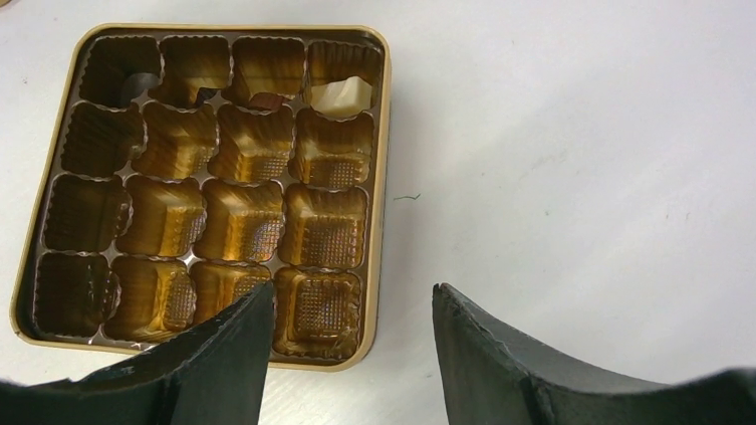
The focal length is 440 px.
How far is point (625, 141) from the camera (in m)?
0.266
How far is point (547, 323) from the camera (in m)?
0.248
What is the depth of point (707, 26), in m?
0.278
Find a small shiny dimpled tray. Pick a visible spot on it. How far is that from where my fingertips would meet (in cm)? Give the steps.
Where the fingertips would meet: pixel (351, 291), depth ≈ 15.0 cm
Small shiny dimpled tray: pixel (212, 193), depth ≈ 23.4 cm
Forward = object depth − fingertip depth = 23.4 − 15.0 = 8.4 cm
Right of the fingertips ≈ -7.6 cm
Down from the fingertips ≈ -4.3 cm
Straight-line distance = √(forward² + right² + down²) = √(8.4² + (-7.6)² + (-4.3)²) = 12.1 cm
